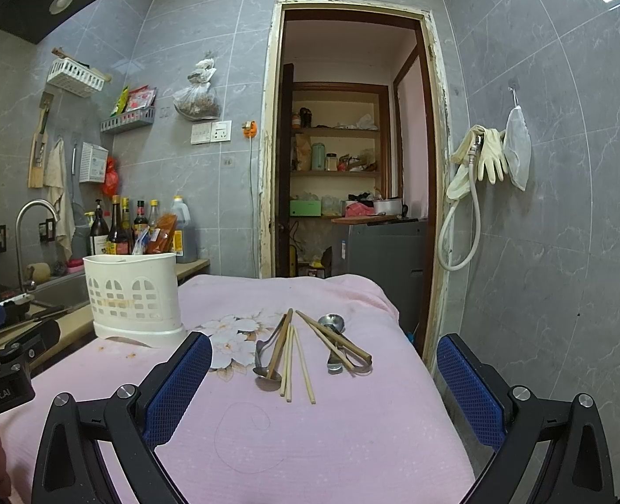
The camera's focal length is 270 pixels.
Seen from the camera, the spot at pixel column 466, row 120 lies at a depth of 908 millimetres.
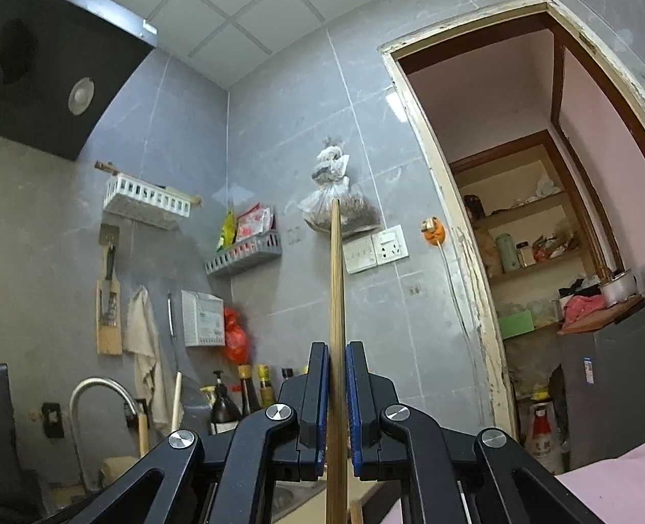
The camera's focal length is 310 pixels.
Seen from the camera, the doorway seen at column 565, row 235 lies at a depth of 1559 millimetres.
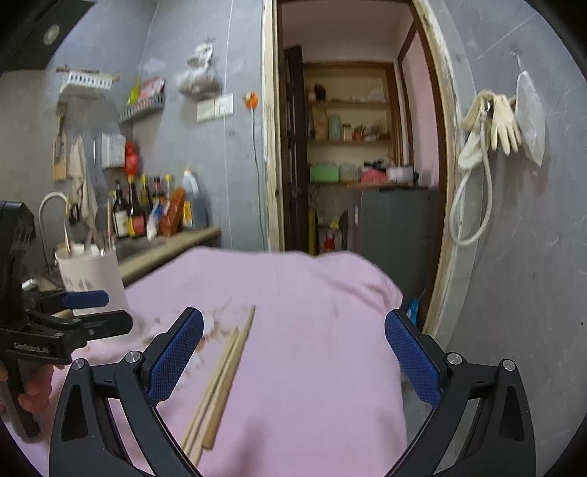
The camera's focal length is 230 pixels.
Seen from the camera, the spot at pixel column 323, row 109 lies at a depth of 1837 millimetres.
